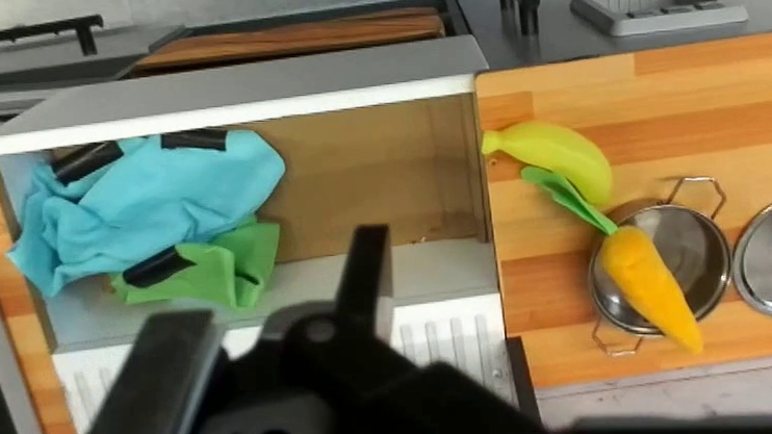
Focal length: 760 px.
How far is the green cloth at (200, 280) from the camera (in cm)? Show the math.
Actual size: about 10.6 cm
Endpoints: (141, 302), (276, 253)
Size in the image = sqrt((276 - 141)^2 + (302 - 253)^2) = 144 px
Distance = focal length * actual size / size in the image = 760 * 10.6 / 144 = 55.9 cm
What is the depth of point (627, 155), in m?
0.532
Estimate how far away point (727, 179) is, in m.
0.542
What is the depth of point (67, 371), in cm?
57.6
